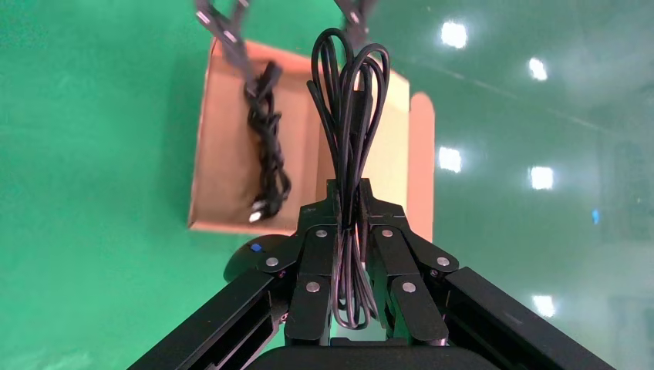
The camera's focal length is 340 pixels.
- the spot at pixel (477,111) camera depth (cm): 67.3
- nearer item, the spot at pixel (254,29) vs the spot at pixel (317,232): spot at pixel (317,232)
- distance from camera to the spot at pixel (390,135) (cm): 53.3
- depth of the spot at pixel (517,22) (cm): 76.6
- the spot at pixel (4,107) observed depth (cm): 33.6
